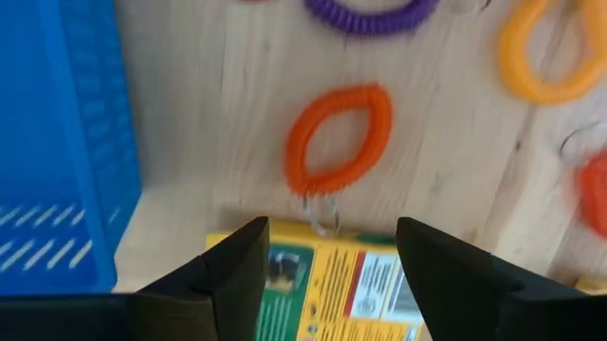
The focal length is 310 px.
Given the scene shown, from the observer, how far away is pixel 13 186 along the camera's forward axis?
0.14 meters

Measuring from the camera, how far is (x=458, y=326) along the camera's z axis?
72 millimetres

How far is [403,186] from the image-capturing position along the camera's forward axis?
15.1cm

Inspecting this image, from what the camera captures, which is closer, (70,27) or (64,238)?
(70,27)

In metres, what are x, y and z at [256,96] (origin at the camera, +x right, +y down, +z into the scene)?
(-0.022, -0.034, 0.133)

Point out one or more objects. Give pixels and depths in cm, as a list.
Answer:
- packet (332, 278): 15.3 cm

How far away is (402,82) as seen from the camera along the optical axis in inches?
5.35

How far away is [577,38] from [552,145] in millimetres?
49

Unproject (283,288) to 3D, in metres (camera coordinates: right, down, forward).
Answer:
(-0.012, 0.057, 0.153)

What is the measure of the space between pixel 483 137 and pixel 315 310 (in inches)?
4.71

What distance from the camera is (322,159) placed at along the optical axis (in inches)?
5.68

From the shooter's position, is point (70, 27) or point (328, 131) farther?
point (328, 131)

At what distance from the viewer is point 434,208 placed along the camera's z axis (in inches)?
6.17

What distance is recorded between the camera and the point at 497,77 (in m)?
0.14

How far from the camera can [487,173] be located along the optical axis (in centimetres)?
15.3

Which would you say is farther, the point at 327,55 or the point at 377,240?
the point at 377,240

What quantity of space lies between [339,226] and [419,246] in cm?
6.9

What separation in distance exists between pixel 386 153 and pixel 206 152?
0.274 feet
